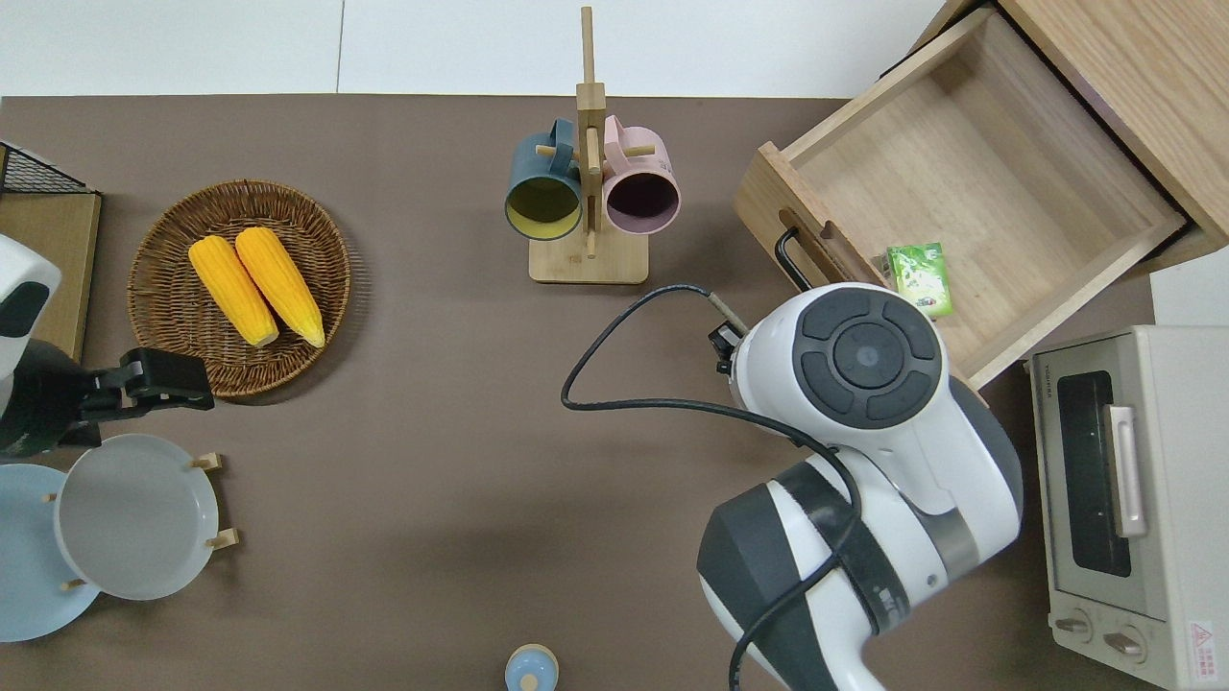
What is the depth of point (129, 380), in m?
0.424
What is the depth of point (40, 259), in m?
0.351
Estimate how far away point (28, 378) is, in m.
0.370
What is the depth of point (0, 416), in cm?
36.2
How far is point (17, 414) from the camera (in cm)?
36.5
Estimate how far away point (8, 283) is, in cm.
33.8
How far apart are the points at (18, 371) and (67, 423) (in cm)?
4.6
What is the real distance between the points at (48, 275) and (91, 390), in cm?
9.4
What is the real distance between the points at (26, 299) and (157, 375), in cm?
9.7
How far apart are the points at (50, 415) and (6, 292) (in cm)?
8.5
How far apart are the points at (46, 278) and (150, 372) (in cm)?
9.2
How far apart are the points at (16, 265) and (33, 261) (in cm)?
0.7
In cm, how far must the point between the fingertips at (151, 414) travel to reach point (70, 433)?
5.0
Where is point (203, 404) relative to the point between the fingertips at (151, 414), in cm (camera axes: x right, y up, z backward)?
4.9, 0.9, 1.3
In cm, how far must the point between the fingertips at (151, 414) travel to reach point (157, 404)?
7.1
